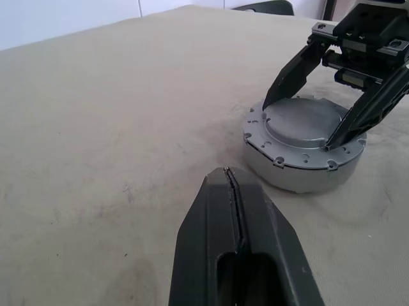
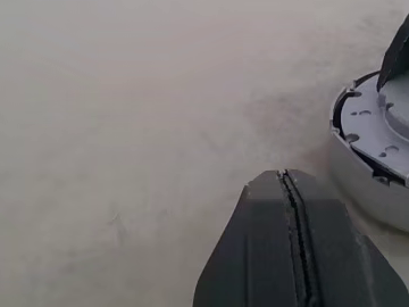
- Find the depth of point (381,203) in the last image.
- Approximately 16.6 centimeters.
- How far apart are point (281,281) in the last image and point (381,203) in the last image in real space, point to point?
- I get 12.0 centimeters.
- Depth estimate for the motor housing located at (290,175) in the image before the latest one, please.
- It's 17.2 centimeters away.
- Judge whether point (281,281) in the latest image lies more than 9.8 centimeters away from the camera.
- no
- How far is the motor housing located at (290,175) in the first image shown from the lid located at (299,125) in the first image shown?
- approx 4.1 centimeters
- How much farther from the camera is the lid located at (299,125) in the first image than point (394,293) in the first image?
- Looks like 6.4 centimeters.
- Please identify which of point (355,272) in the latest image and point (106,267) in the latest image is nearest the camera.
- The closer one is point (355,272) in the latest image.
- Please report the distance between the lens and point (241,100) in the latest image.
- Close to 24.5 centimeters.
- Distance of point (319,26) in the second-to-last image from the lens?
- 19.9 centimeters or so.
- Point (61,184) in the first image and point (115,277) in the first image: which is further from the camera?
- Point (61,184) in the first image is further away.
